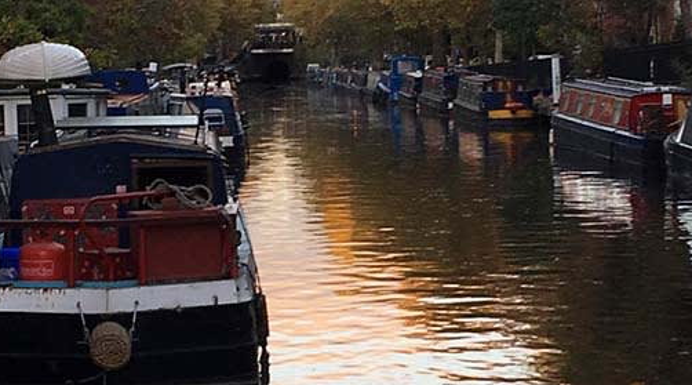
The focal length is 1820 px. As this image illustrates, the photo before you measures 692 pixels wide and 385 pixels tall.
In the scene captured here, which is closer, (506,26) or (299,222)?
(299,222)

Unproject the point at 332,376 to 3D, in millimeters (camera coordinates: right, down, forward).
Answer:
(-131, 1817, 18065)

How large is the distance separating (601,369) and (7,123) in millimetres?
14303

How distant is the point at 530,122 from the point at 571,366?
4980 centimetres

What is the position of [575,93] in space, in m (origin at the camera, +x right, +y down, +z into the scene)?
(6.77, -2.93, 53.96)

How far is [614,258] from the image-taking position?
1072 inches

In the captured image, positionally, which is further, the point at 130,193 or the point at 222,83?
the point at 222,83

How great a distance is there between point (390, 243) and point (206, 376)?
13.3 meters

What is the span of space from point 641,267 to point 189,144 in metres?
8.28

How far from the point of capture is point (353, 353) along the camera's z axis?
19.2 meters

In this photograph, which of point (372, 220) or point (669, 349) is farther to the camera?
point (372, 220)

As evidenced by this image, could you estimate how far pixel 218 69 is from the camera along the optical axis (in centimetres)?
5242

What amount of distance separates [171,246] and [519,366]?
13.4 feet

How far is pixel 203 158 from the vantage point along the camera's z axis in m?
20.1

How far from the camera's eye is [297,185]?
4202 cm

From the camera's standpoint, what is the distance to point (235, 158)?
47.3 m

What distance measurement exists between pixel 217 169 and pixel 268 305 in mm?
3062

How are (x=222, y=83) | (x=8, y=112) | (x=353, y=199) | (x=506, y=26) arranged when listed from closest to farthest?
(x=8, y=112)
(x=353, y=199)
(x=222, y=83)
(x=506, y=26)

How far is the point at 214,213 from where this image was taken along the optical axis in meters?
16.5

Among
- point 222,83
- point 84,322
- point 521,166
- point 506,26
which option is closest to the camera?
point 84,322

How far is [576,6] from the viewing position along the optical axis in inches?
2919

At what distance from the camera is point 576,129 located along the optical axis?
51646 millimetres

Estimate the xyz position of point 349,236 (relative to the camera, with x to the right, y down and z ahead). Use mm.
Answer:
(57, 742, 30663)
